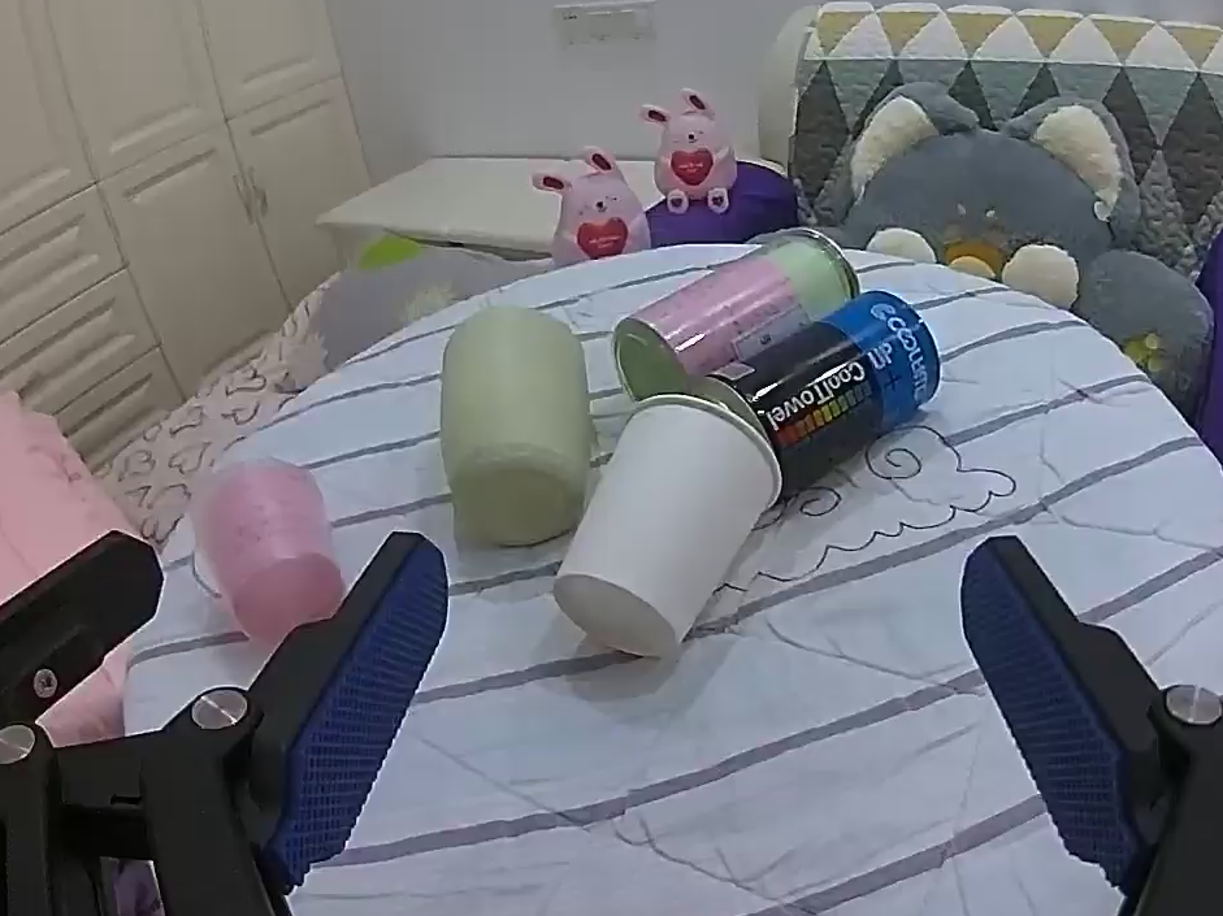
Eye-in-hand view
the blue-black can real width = 6.0 cm
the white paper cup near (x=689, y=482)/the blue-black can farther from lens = the blue-black can
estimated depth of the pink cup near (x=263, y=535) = 29.5 cm
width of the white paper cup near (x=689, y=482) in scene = 5.9 cm
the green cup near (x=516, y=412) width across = 7.0 cm
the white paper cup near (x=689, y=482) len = 10.2 cm
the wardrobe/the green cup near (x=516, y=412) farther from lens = the wardrobe
